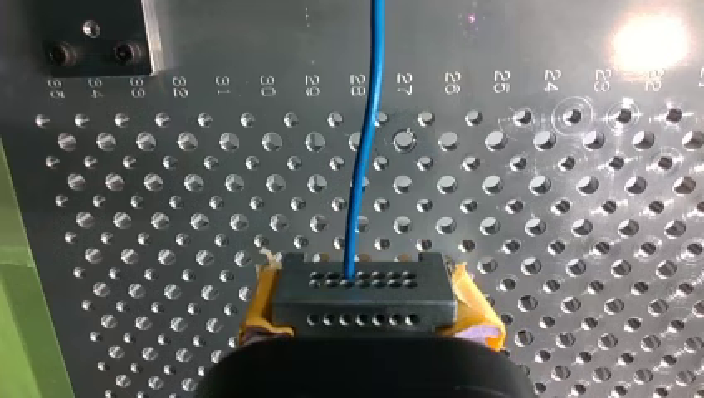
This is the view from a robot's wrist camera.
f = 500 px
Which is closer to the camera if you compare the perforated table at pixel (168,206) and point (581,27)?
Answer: Point (581,27)
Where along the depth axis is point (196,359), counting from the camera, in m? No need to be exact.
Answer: 0.28 meters
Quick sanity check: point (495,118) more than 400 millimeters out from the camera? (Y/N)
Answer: N
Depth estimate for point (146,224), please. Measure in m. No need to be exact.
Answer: 0.25 meters
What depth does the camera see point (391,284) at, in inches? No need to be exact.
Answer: 5 inches
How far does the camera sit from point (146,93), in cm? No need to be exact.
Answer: 23 centimeters
